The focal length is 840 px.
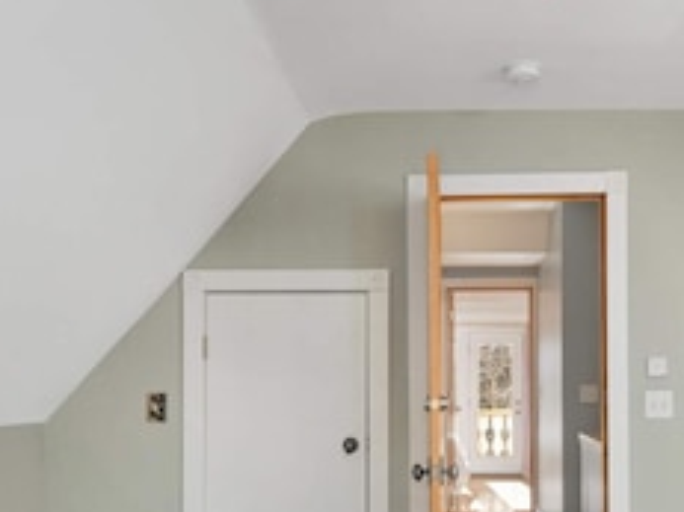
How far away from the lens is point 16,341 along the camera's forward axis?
302cm

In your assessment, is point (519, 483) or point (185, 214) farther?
point (519, 483)

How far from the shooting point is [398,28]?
2.93 meters

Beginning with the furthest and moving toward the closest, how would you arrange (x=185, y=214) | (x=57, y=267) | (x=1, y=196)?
1. (x=185, y=214)
2. (x=57, y=267)
3. (x=1, y=196)

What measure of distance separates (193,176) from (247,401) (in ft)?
3.33

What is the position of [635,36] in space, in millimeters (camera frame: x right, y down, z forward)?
(1008, -731, 2886)

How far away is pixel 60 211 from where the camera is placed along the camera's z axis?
2672mm

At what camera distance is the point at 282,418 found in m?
3.64

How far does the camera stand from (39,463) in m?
3.62

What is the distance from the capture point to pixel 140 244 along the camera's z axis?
3.28m

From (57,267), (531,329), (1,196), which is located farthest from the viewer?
(531,329)

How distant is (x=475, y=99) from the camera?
11.7 ft

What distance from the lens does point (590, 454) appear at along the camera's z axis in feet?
14.2

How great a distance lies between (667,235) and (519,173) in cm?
68

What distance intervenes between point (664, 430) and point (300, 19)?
2140 millimetres

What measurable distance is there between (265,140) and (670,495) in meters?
2.24

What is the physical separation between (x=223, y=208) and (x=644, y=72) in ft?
5.84

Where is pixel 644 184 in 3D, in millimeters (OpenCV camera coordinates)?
(1300, -296, 3533)

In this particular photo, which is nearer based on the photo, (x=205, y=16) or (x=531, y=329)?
(x=205, y=16)

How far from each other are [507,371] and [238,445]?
7.09 meters

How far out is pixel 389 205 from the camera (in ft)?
12.2

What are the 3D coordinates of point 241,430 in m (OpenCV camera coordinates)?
(-0.43, 0.77, 3.66)

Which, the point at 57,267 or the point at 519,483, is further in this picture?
the point at 519,483
